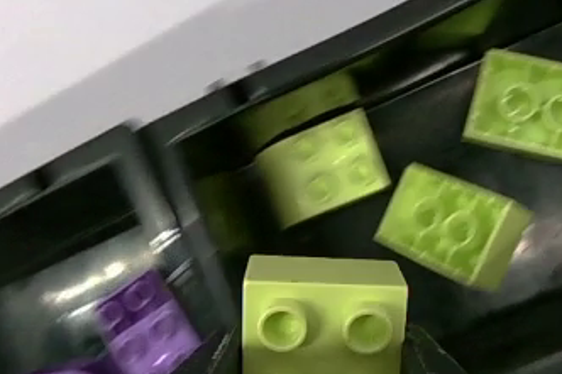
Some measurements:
**Question:** If a tool sits on the left side of the purple brick seen at (149, 335) in the camera's view and pushes it sideways, will the purple brick seen at (149, 335) move away from the gripper?
**Answer:** no

**Question:** If a person has spotted the lime brick seen at (322, 319), is looking leftward in the picture the right advice for finding the purple brick seen at (149, 335)?
**Answer:** yes

**Question:** Assuming the purple brick seen at (149, 335) and the lime brick seen at (322, 319) were identical in real size, which would cover more pixels, the purple brick seen at (149, 335) or the lime brick seen at (322, 319)?
**Answer:** the lime brick

